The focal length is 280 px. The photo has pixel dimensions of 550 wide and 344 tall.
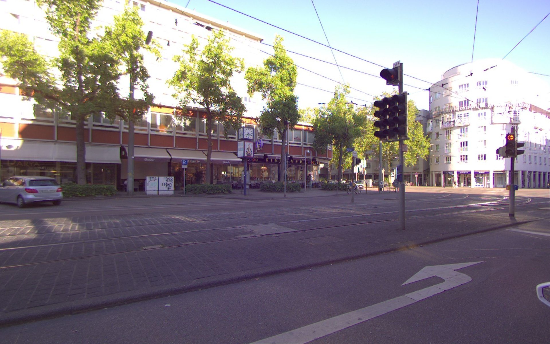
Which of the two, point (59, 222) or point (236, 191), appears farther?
point (236, 191)

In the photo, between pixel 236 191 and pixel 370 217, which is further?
pixel 236 191

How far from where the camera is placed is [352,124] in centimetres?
3174

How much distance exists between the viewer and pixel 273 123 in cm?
2746

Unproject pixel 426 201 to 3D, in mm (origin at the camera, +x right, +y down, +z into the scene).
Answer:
(8553, 1487, 16146)

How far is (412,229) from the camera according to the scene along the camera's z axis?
7223 millimetres

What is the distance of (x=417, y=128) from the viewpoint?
2538 inches

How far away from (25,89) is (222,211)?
17.9 meters

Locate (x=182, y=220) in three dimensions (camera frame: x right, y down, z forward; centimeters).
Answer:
(-287, 135, 859)

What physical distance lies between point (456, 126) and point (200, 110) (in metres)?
55.8

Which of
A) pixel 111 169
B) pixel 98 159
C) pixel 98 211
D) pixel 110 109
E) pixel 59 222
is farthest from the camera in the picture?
pixel 111 169

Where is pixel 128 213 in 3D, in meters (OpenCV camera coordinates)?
(-5.47, 1.38, 10.39)

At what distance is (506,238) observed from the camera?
6723 mm

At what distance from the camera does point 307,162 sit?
39007 millimetres

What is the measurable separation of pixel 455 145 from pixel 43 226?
2721 inches

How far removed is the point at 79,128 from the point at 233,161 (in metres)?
13.0

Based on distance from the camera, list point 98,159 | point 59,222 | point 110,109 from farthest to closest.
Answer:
point 98,159, point 110,109, point 59,222

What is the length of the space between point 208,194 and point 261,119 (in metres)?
9.72

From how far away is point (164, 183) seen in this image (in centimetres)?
2278

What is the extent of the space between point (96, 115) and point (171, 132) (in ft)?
20.0

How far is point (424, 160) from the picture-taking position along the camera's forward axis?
74.6 metres

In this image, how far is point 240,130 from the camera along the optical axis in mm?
23035
